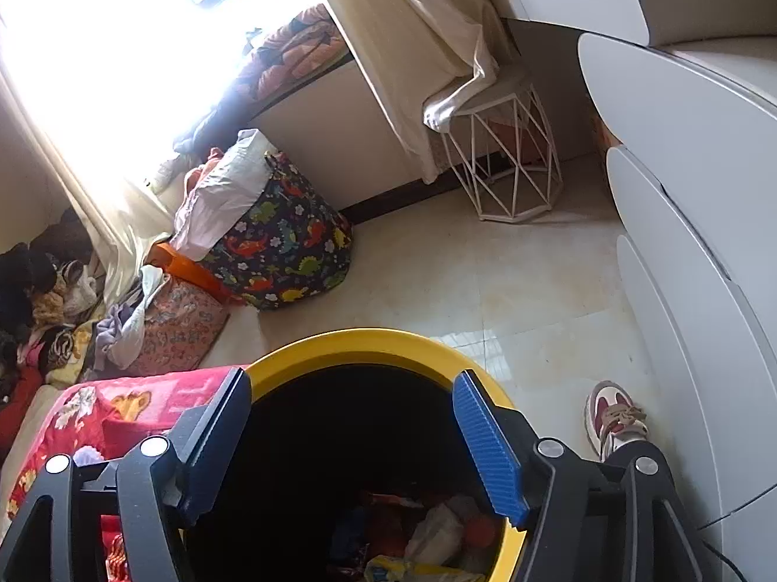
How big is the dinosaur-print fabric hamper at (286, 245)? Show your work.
Actual size ≈ 49.3 cm
Endpoints: (251, 304), (317, 195)
Size in pixels = √((317 − 251)² + (304 − 195)²) = 127 px
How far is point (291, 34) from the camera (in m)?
1.07
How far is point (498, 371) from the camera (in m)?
0.74
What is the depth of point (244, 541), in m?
0.25
